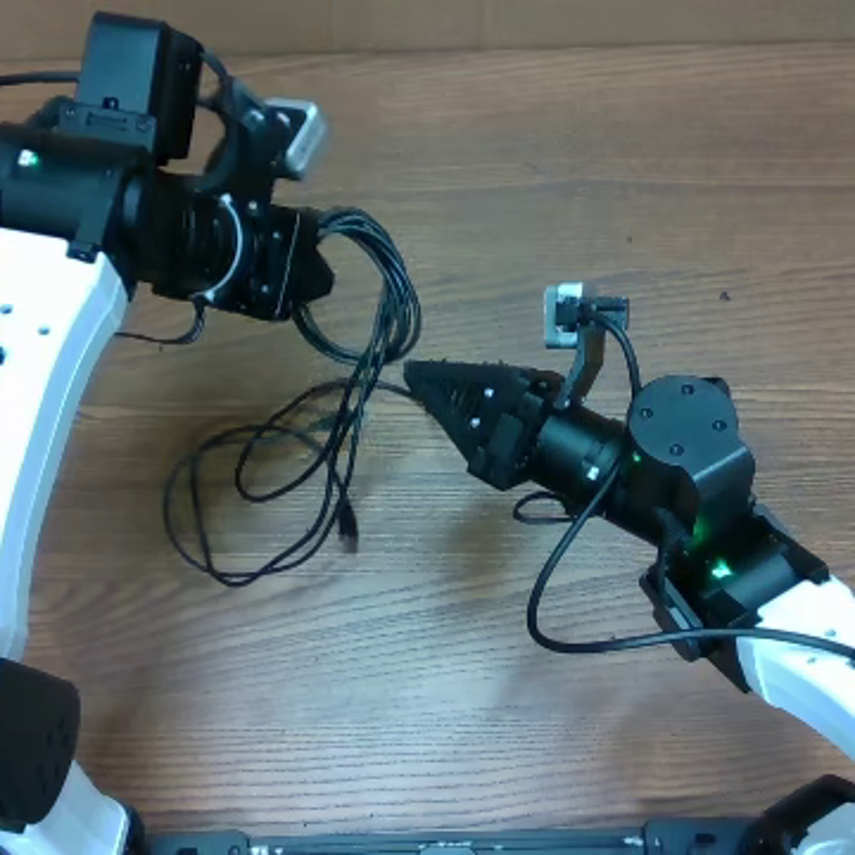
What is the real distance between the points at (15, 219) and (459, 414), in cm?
33.3
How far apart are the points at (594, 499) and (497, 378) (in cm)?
9.5
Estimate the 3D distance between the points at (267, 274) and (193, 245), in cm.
5.4
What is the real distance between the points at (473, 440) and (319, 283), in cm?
14.6
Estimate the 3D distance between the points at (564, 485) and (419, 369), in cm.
12.7
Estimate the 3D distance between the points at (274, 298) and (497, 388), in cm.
15.2
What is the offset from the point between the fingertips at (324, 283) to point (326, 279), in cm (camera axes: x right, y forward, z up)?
0.2, -0.6, 0.2
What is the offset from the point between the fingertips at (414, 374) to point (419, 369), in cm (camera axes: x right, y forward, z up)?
0.3, -0.7, 0.3
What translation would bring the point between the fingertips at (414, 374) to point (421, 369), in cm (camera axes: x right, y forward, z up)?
0.4, -0.8, 0.3
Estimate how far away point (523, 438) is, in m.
0.642
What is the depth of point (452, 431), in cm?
70.0
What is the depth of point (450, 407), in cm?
71.7
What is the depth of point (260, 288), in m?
0.631
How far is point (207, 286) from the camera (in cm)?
61.9
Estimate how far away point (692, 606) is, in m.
0.608
